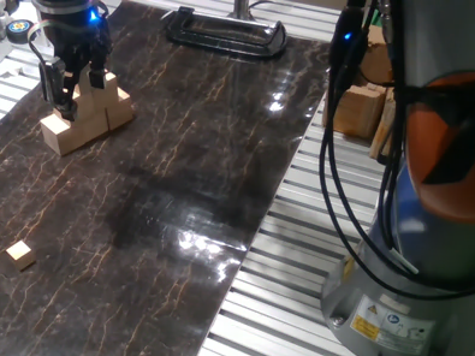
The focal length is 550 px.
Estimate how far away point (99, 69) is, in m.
0.841
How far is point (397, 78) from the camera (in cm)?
51.4
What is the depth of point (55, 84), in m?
0.740
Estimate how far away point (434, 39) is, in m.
0.467
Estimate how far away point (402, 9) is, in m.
0.485
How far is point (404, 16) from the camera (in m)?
0.484
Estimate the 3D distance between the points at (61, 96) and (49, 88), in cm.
2.0
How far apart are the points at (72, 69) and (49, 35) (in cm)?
5.6
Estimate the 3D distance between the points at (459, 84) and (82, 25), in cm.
45.2
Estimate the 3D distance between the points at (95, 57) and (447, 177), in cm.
50.2
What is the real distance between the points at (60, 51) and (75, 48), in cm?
2.5
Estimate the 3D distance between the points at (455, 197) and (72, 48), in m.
0.504
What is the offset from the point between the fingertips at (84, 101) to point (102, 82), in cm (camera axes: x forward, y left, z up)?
1.3, -2.6, 3.3
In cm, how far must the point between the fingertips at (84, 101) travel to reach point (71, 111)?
5.3
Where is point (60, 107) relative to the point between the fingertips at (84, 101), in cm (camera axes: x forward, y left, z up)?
-5.1, 2.8, -1.9
